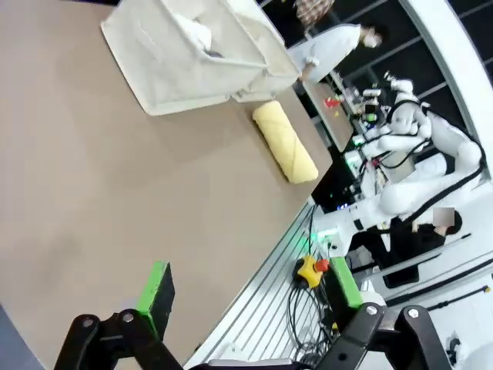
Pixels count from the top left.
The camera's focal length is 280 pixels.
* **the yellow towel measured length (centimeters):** 22.2
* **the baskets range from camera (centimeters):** 37.5
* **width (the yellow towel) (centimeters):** 7.6
